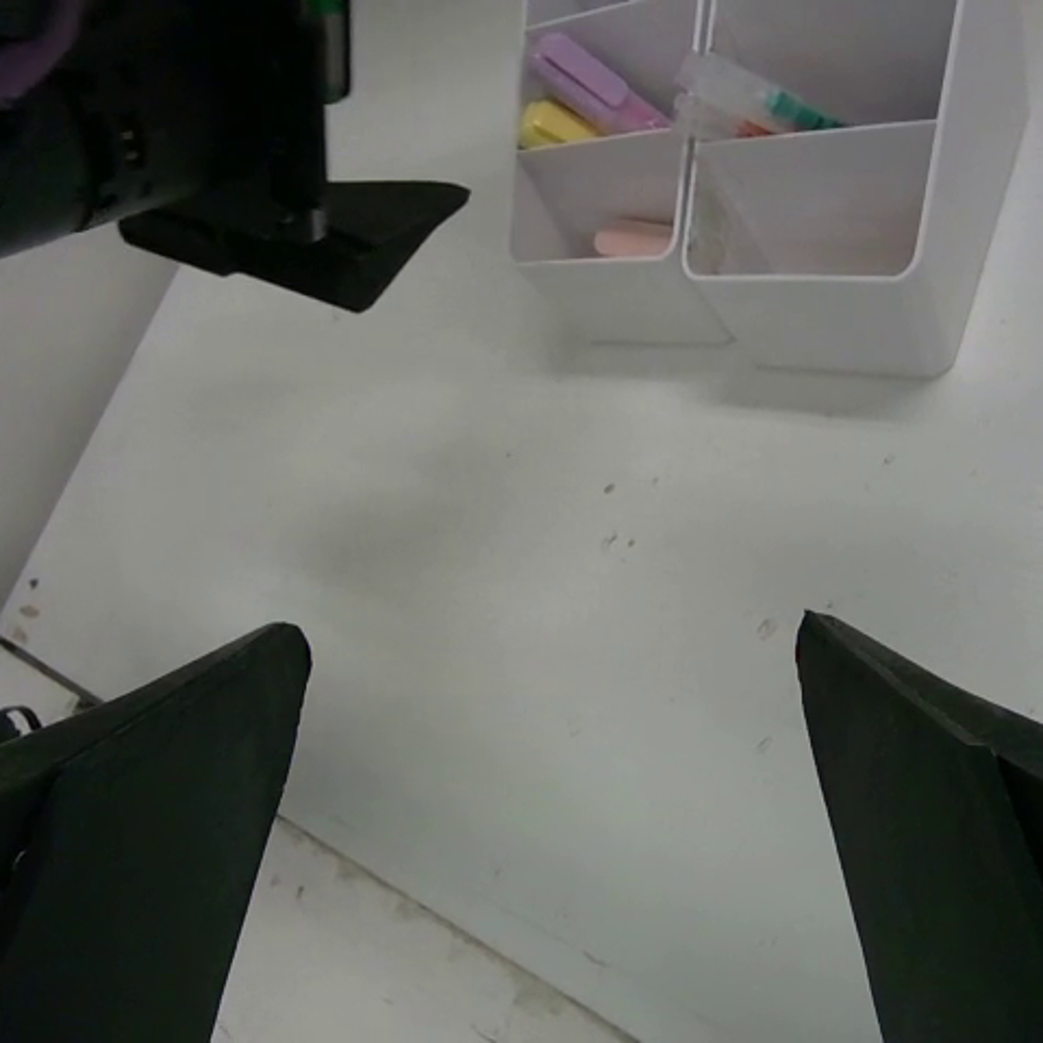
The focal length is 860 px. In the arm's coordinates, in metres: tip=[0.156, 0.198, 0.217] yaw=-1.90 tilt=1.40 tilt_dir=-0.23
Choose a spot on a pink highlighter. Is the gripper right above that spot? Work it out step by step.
Pink highlighter: at (579, 77)
Where the gripper would land: (863, 812)
Error right in the image ≈ -0.041 m
Error up in the image ≈ 0.297 m
Image right, in the arm's axes = (cos(yaw), sin(yaw)) = (cos(-1.90), sin(-1.90)) = (-0.323, -0.946)
Image up, in the arm's axes = (-sin(yaw), cos(yaw)) = (0.946, -0.323)
Move = error right · image right + error up · image up = -0.041 · (-0.323, -0.946) + 0.297 · (0.946, -0.323) = (0.294, -0.057) m
Goal = tip + move = (0.156, 0.198) + (0.294, -0.057) = (0.450, 0.141) m
Distance to move = √(0.294² + (-0.057)²) = 0.299 m
Lined up (within 0.02 m)? 0.299 ≥ 0.02, so no
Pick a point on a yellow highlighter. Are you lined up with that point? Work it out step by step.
Yellow highlighter: at (548, 124)
Where the gripper would land: (863, 812)
Error right in the image ≈ -0.063 m
Error up in the image ≈ 0.288 m
Image right, in the arm's axes = (cos(yaw), sin(yaw)) = (cos(-1.90), sin(-1.90)) = (-0.323, -0.946)
Image up, in the arm's axes = (-sin(yaw), cos(yaw)) = (0.946, -0.323)
Move = error right · image right + error up · image up = -0.063 · (-0.323, -0.946) + 0.288 · (0.946, -0.323) = (0.293, -0.033) m
Goal = tip + move = (0.156, 0.198) + (0.293, -0.033) = (0.449, 0.165) m
Distance to move = √(0.293² + (-0.033)²) = 0.295 m
Lined up (within 0.02 m)? 0.295 ≥ 0.02, so no
